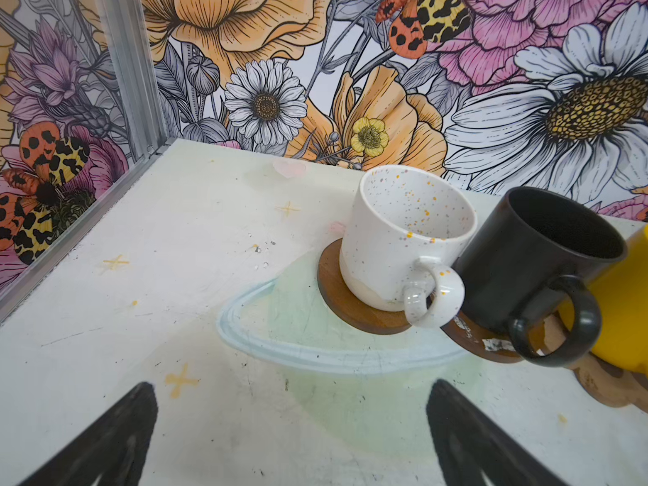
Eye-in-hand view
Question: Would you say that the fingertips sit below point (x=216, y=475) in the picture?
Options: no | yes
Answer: no

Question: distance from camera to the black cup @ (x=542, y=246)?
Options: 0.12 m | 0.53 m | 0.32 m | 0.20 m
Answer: 0.20 m

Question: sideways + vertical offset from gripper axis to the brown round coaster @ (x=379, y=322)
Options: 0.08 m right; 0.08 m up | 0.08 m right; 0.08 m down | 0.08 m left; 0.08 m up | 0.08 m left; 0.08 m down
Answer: 0.08 m right; 0.08 m down

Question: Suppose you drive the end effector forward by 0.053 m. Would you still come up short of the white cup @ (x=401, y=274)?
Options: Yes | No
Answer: Yes

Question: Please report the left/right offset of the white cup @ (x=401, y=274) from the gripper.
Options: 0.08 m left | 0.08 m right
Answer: 0.08 m right

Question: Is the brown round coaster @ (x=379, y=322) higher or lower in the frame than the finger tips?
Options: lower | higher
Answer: higher

